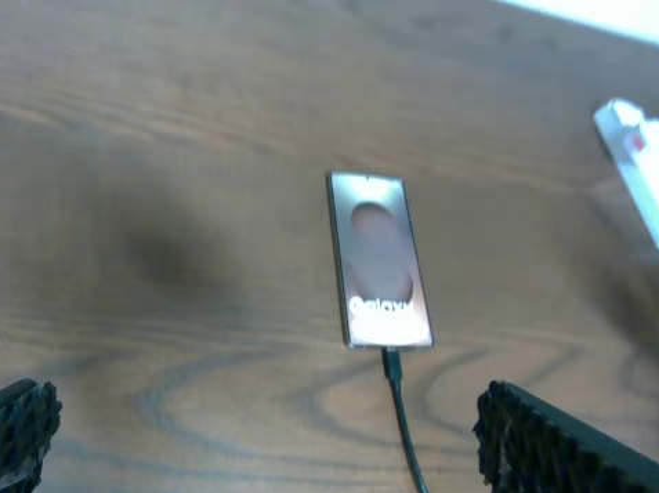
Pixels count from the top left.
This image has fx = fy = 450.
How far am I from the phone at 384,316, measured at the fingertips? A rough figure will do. That's about 29 cm.
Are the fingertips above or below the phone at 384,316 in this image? In the image, the fingertips are below the phone at 384,316.
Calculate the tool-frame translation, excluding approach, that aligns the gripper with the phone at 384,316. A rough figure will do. It's 10 cm right and 14 cm down in the gripper's frame.
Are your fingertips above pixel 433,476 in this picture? Yes.
